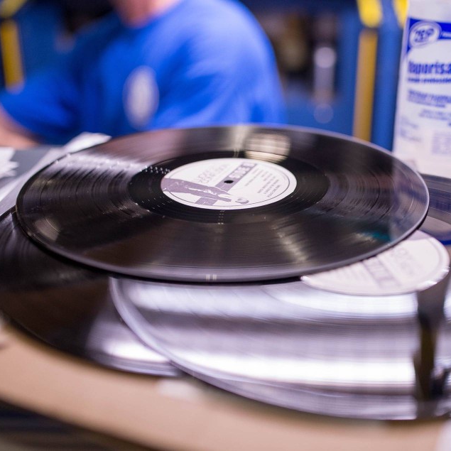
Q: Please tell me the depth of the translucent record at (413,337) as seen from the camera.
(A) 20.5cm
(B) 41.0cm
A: (B)
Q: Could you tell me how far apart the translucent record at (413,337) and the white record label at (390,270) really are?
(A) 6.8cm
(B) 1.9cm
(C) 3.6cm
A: (A)
